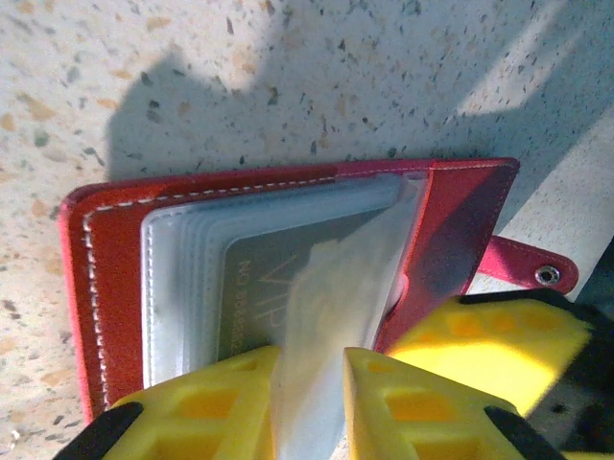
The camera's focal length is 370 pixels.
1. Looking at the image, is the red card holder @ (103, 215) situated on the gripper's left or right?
left
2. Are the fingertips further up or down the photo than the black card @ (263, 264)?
down
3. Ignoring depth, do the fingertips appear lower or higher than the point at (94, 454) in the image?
higher
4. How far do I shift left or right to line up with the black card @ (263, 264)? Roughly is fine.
1 centimetre left
